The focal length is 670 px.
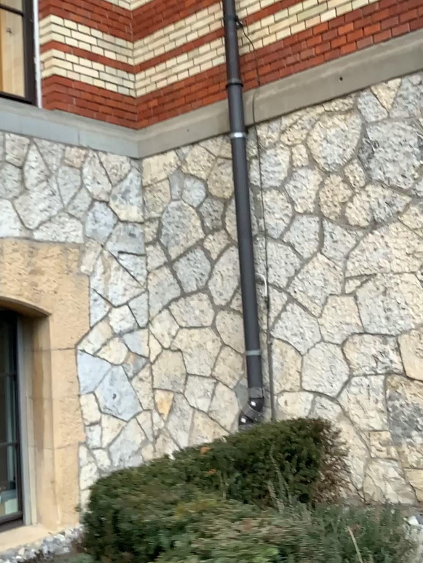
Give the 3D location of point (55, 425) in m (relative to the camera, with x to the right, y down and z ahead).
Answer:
(-1.12, 1.04, 4.95)

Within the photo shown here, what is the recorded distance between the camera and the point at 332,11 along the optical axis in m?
4.58

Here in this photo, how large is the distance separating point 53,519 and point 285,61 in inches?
147

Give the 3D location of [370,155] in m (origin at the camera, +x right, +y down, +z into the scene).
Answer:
(1.03, -0.81, 4.27)

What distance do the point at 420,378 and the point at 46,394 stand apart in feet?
8.58

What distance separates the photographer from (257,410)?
16.2 ft

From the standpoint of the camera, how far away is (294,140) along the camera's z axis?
466 cm

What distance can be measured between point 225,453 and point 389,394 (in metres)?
1.44

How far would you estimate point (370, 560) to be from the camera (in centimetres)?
276

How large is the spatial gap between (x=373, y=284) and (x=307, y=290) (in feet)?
1.65

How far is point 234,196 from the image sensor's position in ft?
16.0

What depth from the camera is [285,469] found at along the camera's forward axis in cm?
341

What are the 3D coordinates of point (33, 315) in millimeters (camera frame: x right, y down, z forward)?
(-1287, 247, 4944)

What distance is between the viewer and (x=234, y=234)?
16.0 feet

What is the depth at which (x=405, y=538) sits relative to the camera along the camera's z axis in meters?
3.10

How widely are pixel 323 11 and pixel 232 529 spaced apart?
12.6 ft

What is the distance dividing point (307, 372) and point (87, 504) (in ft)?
7.73

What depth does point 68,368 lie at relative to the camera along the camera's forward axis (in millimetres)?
5000

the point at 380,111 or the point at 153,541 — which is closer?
the point at 153,541
